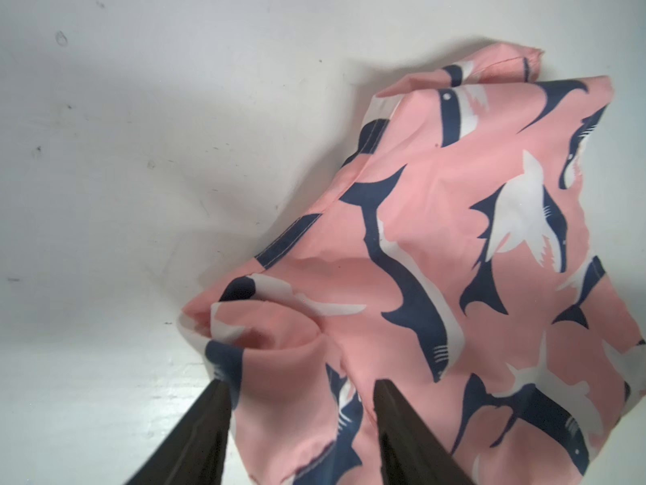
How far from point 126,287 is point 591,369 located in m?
0.345

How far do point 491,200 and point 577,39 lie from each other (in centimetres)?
18.9

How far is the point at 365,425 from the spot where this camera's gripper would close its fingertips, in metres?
0.088

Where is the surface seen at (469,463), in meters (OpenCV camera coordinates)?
(0.096, 0.137, 0.189)

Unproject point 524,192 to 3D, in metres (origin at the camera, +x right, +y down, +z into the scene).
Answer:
(0.155, -0.036, 0.220)

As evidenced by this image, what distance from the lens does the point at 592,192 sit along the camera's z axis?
27.8 cm

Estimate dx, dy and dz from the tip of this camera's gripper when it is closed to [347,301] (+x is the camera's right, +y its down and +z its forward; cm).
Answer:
(2.0, -1.9, 5.7)

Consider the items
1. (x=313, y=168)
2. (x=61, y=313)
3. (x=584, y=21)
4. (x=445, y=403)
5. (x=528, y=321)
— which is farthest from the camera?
(x=584, y=21)

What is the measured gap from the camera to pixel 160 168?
12.5 cm

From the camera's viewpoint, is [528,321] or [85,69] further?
[528,321]

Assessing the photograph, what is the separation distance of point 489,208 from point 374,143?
0.385ft

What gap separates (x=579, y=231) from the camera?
25.5 centimetres

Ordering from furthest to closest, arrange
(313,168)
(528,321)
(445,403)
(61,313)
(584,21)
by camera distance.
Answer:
(584,21) → (528,321) → (445,403) → (313,168) → (61,313)

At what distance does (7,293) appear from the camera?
10.3cm

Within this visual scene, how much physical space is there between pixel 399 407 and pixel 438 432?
129mm

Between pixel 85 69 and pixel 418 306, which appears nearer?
pixel 85 69

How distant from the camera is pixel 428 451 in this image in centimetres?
6.6

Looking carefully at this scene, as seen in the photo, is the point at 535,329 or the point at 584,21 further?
the point at 584,21

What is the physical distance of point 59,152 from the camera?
109 mm

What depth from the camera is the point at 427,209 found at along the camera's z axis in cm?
18.2

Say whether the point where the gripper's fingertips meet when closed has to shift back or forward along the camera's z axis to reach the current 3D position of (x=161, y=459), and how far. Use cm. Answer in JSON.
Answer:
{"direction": "back", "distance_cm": 3.6}

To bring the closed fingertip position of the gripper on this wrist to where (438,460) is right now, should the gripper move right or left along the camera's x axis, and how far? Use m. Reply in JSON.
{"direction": "right", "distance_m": 0.033}

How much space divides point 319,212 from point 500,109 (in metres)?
0.126

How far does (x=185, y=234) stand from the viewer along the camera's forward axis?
13.0 centimetres

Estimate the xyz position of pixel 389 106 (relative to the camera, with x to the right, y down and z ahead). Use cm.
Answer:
(3.3, -6.5, 14.0)

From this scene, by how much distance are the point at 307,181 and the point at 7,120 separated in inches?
5.22

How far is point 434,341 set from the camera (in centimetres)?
17.9
